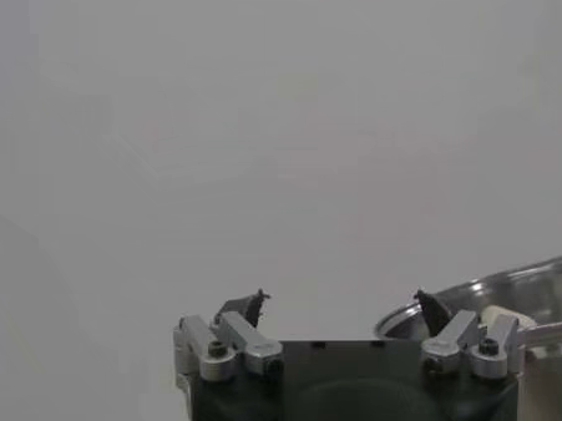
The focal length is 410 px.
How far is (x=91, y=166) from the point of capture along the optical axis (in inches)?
22.23

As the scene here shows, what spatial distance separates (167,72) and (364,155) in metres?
0.299

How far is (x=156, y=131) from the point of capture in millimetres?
573

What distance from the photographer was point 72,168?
56.3 cm

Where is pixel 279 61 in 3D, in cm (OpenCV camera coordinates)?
(-0.1, -21.6, 59.5)

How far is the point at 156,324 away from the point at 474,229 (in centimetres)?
47.9

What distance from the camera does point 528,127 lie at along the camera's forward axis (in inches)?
24.61

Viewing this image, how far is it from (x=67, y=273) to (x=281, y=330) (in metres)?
0.287

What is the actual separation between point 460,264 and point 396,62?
1.059ft

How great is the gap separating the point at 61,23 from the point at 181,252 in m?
0.347

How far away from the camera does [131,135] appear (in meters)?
0.571

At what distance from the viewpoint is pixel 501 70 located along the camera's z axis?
625 millimetres

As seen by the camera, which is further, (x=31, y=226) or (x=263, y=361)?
(x=31, y=226)

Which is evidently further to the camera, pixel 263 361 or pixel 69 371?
pixel 69 371

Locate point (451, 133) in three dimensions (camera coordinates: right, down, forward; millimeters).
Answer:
(266, -119, 613)

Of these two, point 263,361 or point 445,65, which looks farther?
point 445,65

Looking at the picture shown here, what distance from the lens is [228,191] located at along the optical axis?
57.6cm

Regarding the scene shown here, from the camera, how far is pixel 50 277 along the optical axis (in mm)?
554

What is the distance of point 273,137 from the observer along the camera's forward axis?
1.924 feet

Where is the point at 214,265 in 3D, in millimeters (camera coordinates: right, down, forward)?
(-88, 75, 567)

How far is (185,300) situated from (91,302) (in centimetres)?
11.7
